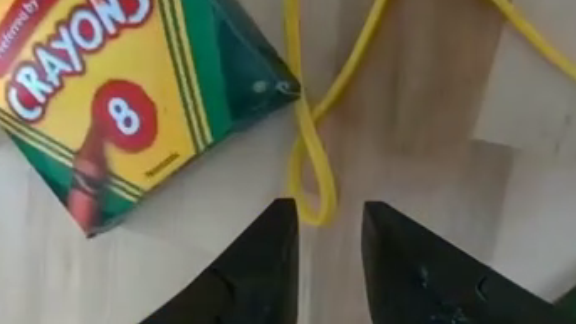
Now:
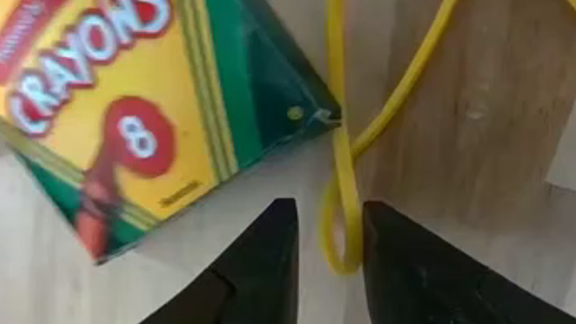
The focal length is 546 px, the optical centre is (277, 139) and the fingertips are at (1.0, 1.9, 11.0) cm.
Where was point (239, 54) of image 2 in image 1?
[211, 39]
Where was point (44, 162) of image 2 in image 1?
[39, 144]
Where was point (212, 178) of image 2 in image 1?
[190, 149]
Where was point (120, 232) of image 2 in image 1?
[108, 204]
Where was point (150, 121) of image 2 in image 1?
[134, 102]
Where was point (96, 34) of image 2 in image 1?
[85, 26]
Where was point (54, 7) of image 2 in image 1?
[47, 5]
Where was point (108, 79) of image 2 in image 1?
[96, 66]
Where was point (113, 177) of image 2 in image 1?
[102, 154]
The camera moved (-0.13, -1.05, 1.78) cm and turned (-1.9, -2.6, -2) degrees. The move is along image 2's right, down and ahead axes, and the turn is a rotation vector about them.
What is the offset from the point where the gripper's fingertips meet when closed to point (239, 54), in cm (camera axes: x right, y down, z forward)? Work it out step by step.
Same point in image 1: (211, 39)
Lens distortion: small
With the camera's turn undone = (211, 39) rotated by (1.9, 2.6, 2) degrees = (240, 19)
Shift in y = 19 - 54 = -35 px
Pixels from centre = 19 - 139 = -120 px
Depth = (focal length * move down - pixels from centre * move ahead) / shift = (546 * (-1.05) - (-120) * 1.78) / (-35) = (-573.3 - (-213.6)) / (-35) = -359.7 / (-35) = 10.3 cm
Right of the camera = (x - centre x) * depth / focal length = (239 - 277) * 10.3 / 546 = -0.7 cm
Down from the camera = (y - centre y) * depth / focal length = (54 - 139) * 10.3 / 546 = -1.6 cm
Offset = (right, down, depth) - fingertips = (-0.7, -1.6, 10.3) - (1.0, 1.9, 11.0) = (-1.7, -3.5, -0.7) cm
Between the fingers? no
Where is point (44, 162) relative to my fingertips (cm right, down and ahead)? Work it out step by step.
Same point in image 1: (39, 144)
Lens distortion: small
With the camera's turn undone = (39, 144) rotated by (1.9, 2.6, 2) degrees = (68, 118)
Shift in y = 118 - 162 = -44 px
Pixels from centre = 118 - 139 = -21 px
Depth = (focal length * move down - pixels from centre * move ahead) / shift = (546 * (-1.05) - (-21) * 1.78) / (-44) = (-573.3 - (-37.38)) / (-44) = -535.92 / (-44) = 12.2 cm
Right of the camera = (x - centre x) * depth / focal length = (44 - 277) * 12.2 / 546 = -5.2 cm
Down from the camera = (y - centre y) * depth / focal length = (162 - 139) * 12.2 / 546 = 0.5 cm
Offset = (right, down, depth) - fingertips = (-5.2, 0.5, 12.2) - (1.0, 1.9, 11.0) = (-6.2, -1.4, 1.2) cm
Between the fingers? no
